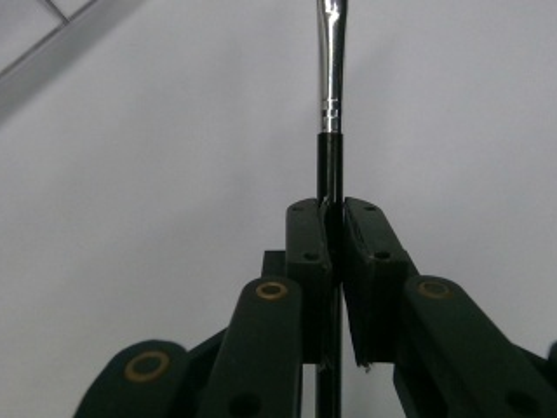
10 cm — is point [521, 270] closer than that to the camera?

No

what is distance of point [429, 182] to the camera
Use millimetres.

147 mm

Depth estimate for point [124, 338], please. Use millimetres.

140 mm

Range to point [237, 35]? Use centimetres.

16.2 cm

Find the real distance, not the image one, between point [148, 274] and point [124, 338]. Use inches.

1.0 in

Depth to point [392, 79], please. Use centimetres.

15.6 cm

